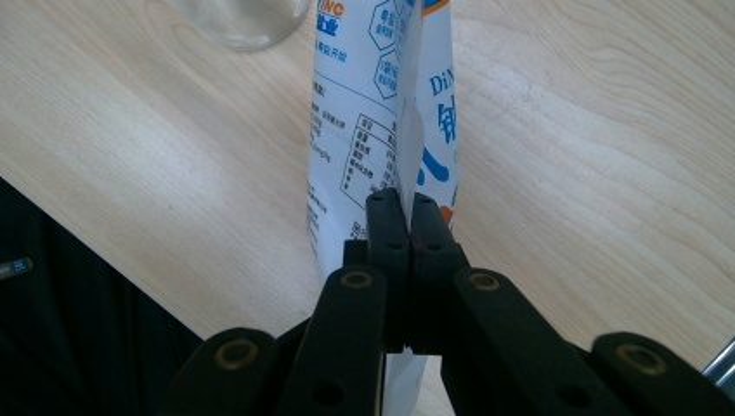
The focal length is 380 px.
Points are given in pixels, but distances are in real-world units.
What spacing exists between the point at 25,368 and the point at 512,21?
393 mm

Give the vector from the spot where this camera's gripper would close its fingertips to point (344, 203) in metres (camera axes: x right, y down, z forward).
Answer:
(-0.018, -0.008, 0.039)

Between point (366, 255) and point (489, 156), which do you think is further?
point (489, 156)

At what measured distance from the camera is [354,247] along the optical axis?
0.094 meters

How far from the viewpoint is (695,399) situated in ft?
0.162

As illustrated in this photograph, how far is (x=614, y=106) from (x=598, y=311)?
0.123 meters

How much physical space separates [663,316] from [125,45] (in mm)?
361

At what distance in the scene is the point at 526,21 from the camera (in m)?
0.218

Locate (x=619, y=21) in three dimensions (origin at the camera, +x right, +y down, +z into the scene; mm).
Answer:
(147, -108, 217)

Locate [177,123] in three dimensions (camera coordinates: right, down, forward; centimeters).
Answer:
(-11.3, -5.0, 22.5)

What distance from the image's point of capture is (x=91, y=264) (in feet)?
0.942

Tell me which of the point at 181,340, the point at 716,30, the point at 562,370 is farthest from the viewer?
the point at 181,340

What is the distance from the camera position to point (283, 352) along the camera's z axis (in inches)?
2.47

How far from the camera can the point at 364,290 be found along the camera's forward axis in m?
0.071

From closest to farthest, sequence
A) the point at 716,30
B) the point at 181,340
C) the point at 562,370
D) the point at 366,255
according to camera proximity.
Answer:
the point at 562,370 < the point at 366,255 < the point at 716,30 < the point at 181,340

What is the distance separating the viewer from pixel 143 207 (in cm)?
22.8

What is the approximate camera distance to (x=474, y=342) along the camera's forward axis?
6.3 cm

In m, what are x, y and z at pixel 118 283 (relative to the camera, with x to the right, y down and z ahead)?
(-0.195, 0.060, 0.294)

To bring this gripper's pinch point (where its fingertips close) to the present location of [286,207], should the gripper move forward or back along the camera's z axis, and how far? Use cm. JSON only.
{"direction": "forward", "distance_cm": 11.4}

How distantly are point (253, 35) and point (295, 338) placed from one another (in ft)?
0.672

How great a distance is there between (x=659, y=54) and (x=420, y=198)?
0.205 m

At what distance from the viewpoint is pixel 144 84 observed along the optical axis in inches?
8.81

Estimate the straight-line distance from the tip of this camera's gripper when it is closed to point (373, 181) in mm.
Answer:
33

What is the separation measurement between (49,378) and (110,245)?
128 mm

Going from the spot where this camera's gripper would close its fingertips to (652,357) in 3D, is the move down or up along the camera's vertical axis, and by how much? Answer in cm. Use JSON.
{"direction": "down", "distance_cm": 1.6}

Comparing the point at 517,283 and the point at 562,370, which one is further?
the point at 517,283
